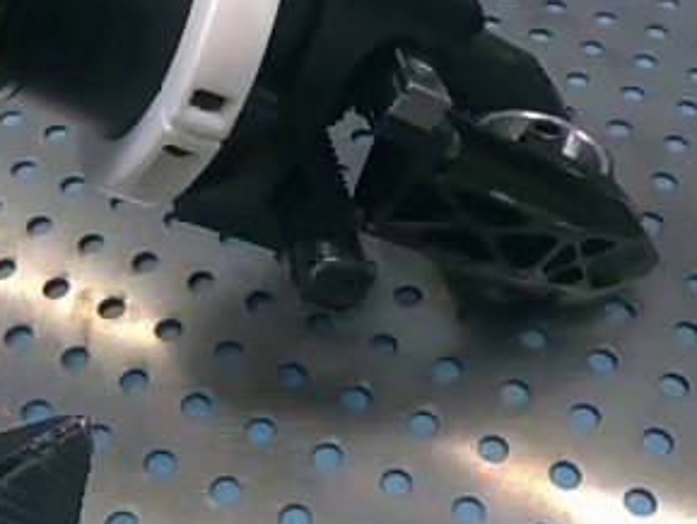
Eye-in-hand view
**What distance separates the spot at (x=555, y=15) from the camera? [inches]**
12.6

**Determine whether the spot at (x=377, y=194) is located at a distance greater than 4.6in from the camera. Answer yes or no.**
yes

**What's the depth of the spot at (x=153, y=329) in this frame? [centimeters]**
23.5

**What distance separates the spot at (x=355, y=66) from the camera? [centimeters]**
18.0

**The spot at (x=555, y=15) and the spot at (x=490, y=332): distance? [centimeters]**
13.1

